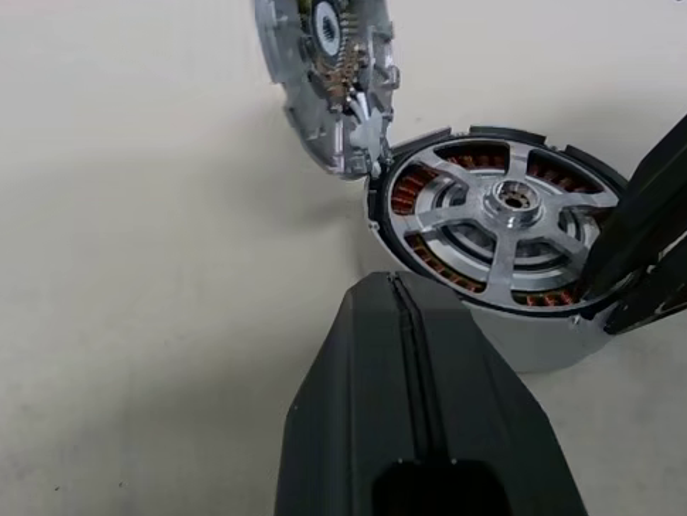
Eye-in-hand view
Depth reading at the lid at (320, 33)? Depth: 16.1 centimeters.
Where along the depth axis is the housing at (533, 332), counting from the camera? 14.6 centimeters, roughly.
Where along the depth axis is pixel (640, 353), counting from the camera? Somewhere near 16.7 centimeters.
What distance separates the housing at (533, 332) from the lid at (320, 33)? 10.3 centimeters or so.
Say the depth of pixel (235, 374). Its depth is about 15.7 centimeters.
